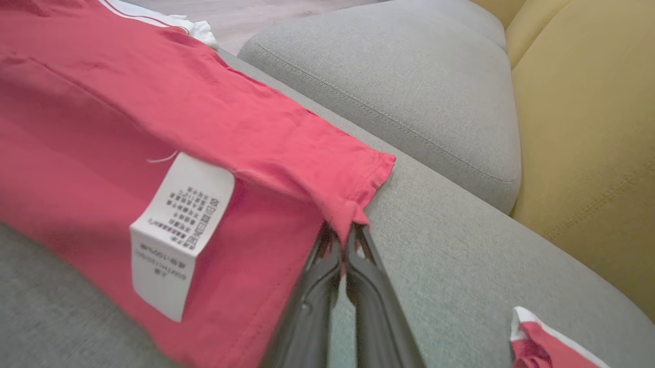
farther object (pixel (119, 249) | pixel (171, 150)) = Pixel (171, 150)
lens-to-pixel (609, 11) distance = 24.1 inches
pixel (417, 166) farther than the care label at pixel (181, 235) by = 7.2 inches
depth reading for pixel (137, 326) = 4.9 inches
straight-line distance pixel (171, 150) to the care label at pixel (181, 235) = 2.9 inches
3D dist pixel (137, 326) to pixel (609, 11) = 38.9 inches
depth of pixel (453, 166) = 17.2 inches
